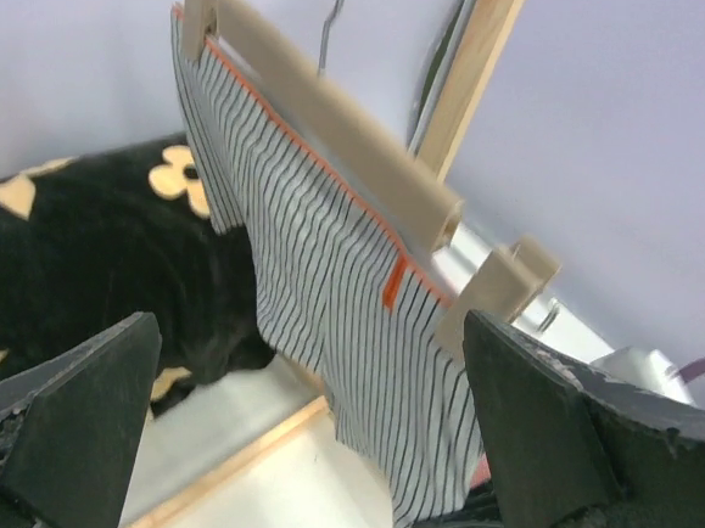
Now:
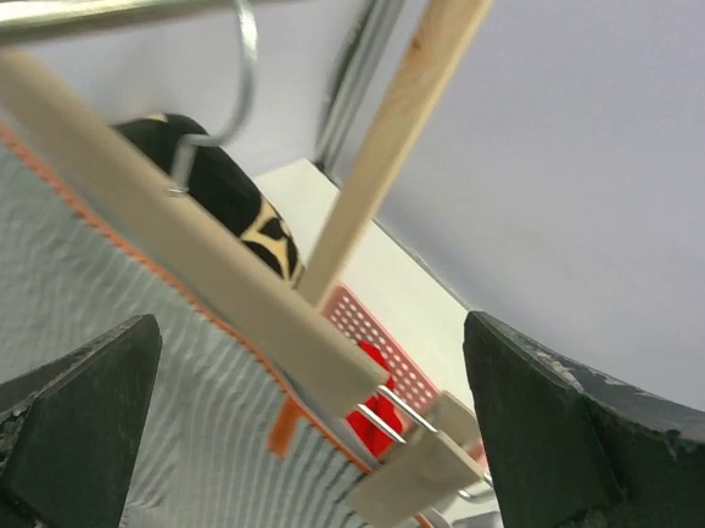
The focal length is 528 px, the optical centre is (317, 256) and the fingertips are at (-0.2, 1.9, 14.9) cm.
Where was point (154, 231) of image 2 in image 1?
[309, 114]
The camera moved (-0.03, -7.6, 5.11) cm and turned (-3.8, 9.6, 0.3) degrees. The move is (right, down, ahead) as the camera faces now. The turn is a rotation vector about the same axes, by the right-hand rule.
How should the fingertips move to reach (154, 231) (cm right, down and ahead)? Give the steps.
Same point in image 1: (309, 114)
Lens distortion: small
Without the rotation = (309, 114) rotated by (3.8, -9.6, -0.3) degrees = (217, 73)
Shift in y = 73 − 231 = -158 px
Pixels from centre = 73 − 256 = -183 px
Depth = (focal length × move down − pixels from centre × move ahead) ÷ shift = (528 × (-7.6) − (-183) × 5.11) ÷ (-158) = (-4012.8 − (-935.13)) ÷ (-158) = -3077.67 ÷ (-158) = 19.5 cm
Right of the camera = (x − centre x) × depth ÷ focal length = (154 − 317) × 19.5 ÷ 528 = -6.0 cm
Down from the camera = (y − centre y) × depth ÷ focal length = (231 − 256) × 19.5 ÷ 528 = -0.9 cm
From the fingertips = (right, down, depth) − fingertips = (-6.0, -0.9, 19.5) − (-0.2, 1.9, 14.9) = (-5.8, -2.8, 4.6) cm
Between the fingers? no
